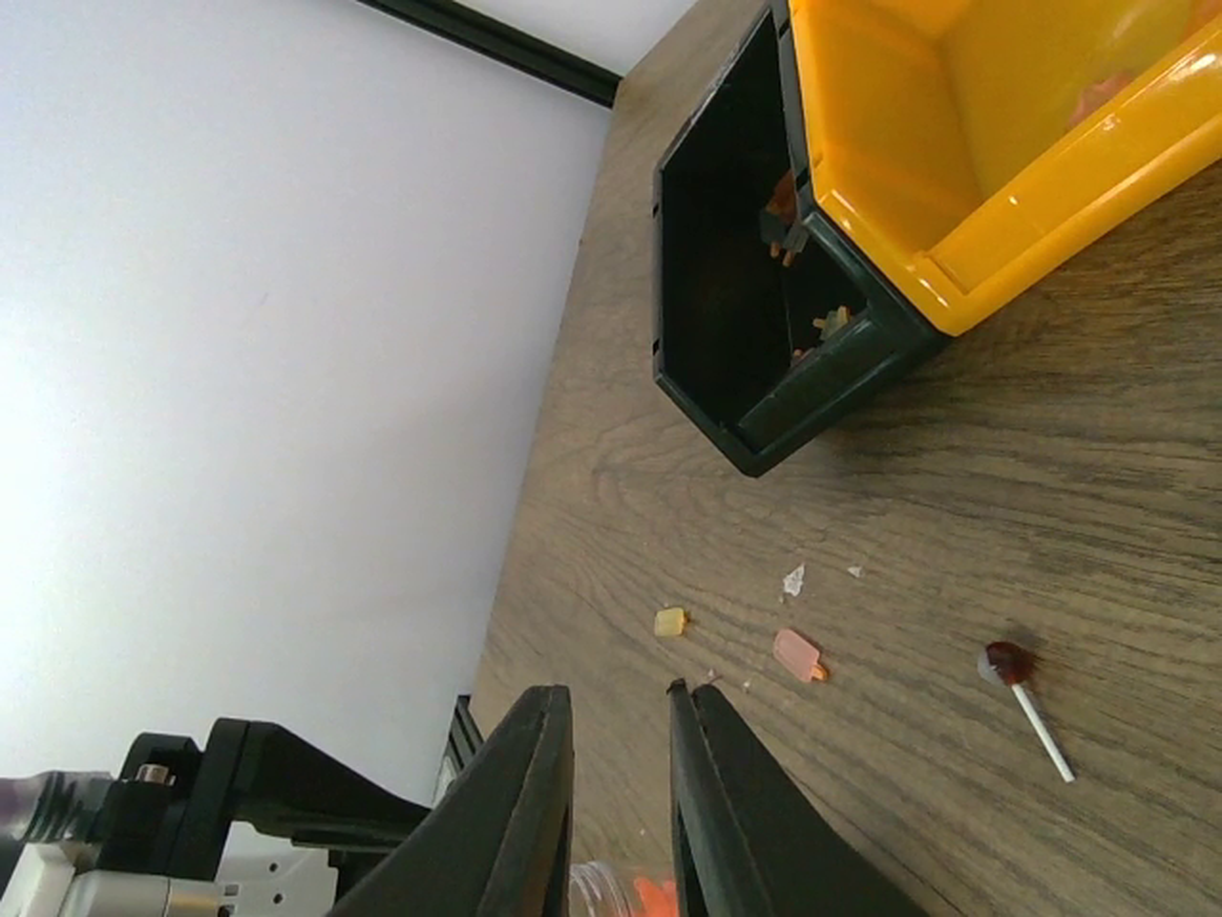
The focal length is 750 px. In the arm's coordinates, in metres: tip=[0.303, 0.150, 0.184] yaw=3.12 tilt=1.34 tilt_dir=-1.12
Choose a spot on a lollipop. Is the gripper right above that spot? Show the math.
Lollipop: pixel (1007, 663)
Spot straight below the gripper: right of the picture
Gap right in the picture ≈ -0.058 m
Gap up in the picture ≈ 0.054 m
Picture right, in the arm's axes = (cos(yaw), sin(yaw)) = (cos(3.12), sin(3.12)) = (-1.000, 0.022)
Picture up, in the arm's axes = (-sin(yaw), cos(yaw)) = (-0.022, -1.000)
Move = gap right × picture right + gap up × picture up = -0.058 × (-1.000, 0.022) + 0.054 × (-0.022, -1.000) = (0.057, -0.055) m
Target = tip + move = (0.303, 0.150) + (0.057, -0.055) = (0.360, 0.095) m
Distance to move = √(0.057² + (-0.055)²) = 0.079 m
Lined up (within 0.02 m)? 0.079 ≥ 0.02, so no
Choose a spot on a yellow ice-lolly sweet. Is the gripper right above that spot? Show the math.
Yellow ice-lolly sweet: pixel (673, 619)
Spot straight below the gripper: right of the picture
Gap right in the picture ≈ -0.268 m
Gap up in the picture ≈ 0.148 m
Picture right, in the arm's axes = (cos(yaw), sin(yaw)) = (cos(3.12), sin(3.12)) = (-1.000, 0.022)
Picture up, in the arm's axes = (-sin(yaw), cos(yaw)) = (-0.022, -1.000)
Move = gap right × picture right + gap up × picture up = -0.268 × (-1.000, 0.022) + 0.148 × (-0.022, -1.000) = (0.265, -0.154) m
Target = tip + move = (0.303, 0.150) + (0.265, -0.154) = (0.568, -0.004) m
Distance to move = √(0.265² + (-0.154)²) = 0.306 m
Lined up (within 0.02 m)? 0.306 ≥ 0.02, so no
